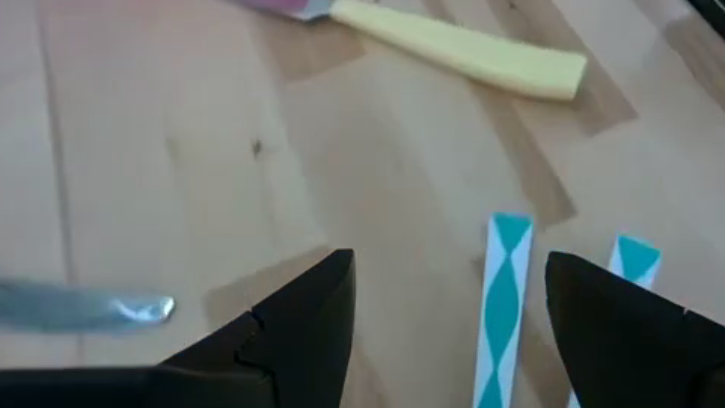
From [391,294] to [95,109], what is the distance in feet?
0.480

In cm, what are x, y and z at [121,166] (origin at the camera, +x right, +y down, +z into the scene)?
(-9.3, -1.5, 19.7)

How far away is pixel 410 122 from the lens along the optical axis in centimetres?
18.9

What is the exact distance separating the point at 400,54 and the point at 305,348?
15.7cm

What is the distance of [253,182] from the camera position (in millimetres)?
187

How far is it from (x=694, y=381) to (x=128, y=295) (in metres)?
0.169

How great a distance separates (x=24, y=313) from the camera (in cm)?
17.7

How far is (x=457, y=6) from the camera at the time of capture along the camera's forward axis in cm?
21.0

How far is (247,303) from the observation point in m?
0.168

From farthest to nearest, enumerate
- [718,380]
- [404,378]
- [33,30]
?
1. [33,30]
2. [404,378]
3. [718,380]

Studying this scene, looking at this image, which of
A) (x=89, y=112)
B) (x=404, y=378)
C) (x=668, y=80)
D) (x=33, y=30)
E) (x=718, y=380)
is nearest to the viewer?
(x=718, y=380)

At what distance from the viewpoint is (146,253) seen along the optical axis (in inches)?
7.10

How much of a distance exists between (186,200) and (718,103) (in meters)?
0.207

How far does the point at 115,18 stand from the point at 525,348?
22.5cm

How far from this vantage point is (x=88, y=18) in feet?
0.764

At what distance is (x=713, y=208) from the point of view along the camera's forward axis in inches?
6.28

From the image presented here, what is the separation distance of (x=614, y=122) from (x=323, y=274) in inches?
5.55

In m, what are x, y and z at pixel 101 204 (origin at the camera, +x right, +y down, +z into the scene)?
(-0.097, 0.000, 0.191)

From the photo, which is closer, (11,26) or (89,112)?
(89,112)

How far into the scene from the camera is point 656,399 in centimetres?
6.5

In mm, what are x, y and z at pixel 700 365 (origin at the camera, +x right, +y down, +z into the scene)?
(41, 20, 56)

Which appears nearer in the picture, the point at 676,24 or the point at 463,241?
the point at 463,241

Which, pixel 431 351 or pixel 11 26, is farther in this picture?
pixel 11 26
